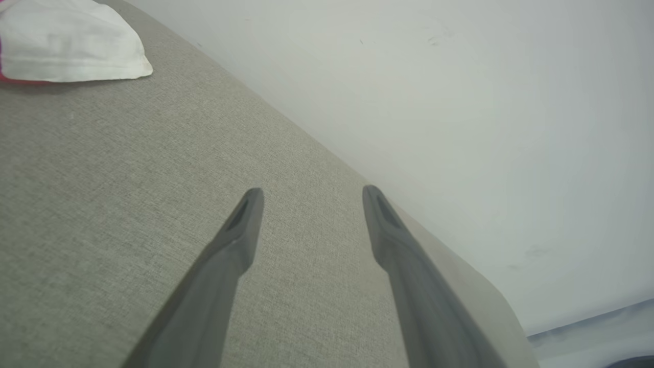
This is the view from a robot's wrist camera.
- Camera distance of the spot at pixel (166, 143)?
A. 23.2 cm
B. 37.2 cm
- A.
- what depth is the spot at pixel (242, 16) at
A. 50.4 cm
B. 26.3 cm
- A.
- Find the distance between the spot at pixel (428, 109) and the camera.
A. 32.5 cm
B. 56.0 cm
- B.
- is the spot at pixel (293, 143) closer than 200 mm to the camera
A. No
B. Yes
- A.
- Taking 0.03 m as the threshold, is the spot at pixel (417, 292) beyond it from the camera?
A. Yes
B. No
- A.
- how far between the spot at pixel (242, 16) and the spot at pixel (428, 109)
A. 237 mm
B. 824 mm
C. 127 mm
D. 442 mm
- D.
